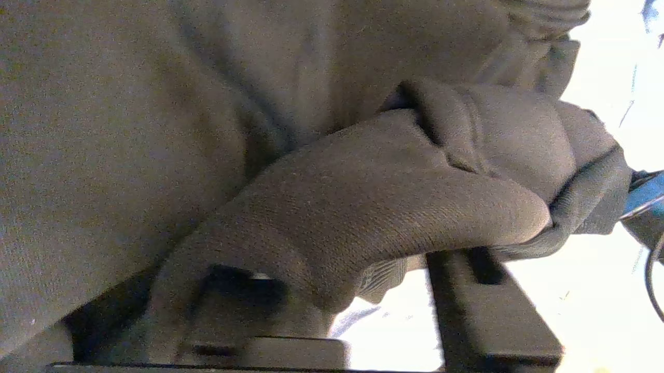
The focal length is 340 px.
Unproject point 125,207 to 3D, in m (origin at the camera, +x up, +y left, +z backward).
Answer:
(-0.007, 0.081, -0.132)

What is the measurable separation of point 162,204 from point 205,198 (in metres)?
0.02

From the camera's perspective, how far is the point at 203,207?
0.500 feet

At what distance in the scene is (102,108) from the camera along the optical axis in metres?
0.13

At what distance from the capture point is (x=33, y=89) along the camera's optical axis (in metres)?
0.11

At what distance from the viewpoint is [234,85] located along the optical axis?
0.16 meters

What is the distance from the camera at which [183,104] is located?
14.6cm

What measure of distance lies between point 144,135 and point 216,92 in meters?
0.04

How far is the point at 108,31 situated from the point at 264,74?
0.203ft

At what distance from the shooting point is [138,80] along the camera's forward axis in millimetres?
134

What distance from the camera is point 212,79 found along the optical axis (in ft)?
0.49

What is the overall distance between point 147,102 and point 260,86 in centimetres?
4.9

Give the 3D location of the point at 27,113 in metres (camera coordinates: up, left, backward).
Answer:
(0.026, 0.103, -0.114)

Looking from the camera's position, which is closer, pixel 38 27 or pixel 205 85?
pixel 38 27

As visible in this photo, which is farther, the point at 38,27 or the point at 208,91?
the point at 208,91

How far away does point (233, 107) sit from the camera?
6.20 inches

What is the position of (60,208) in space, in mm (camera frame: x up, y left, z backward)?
(-7, 96, -119)

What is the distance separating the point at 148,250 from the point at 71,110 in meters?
0.06

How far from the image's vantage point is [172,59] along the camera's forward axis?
140mm
